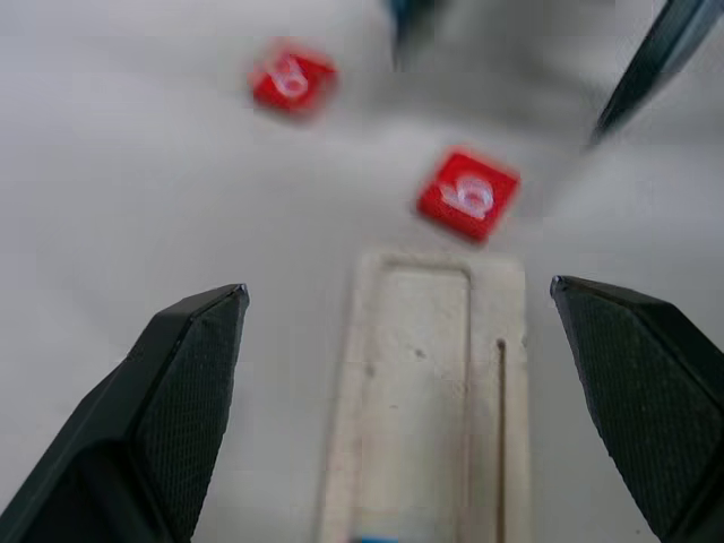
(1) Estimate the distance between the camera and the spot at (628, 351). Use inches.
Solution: about 2.9 inches
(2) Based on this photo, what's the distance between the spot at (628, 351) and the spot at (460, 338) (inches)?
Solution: about 3.1 inches
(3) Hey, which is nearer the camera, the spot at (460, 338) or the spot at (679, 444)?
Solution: the spot at (679, 444)
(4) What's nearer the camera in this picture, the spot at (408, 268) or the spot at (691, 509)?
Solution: the spot at (691, 509)
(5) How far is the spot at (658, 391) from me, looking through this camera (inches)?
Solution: about 2.7 inches
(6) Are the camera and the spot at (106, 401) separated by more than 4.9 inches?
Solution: no
